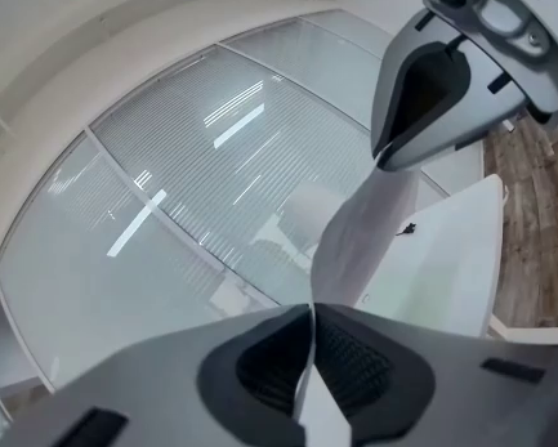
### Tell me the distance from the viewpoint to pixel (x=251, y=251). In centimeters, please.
71.9 cm

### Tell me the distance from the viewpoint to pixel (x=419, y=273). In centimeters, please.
30.5 cm

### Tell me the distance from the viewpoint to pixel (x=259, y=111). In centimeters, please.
86.4 cm

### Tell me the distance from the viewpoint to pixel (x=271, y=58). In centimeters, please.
98.1 cm

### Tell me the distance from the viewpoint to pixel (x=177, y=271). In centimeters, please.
67.3 cm

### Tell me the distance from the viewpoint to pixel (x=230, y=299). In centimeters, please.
67.0 cm

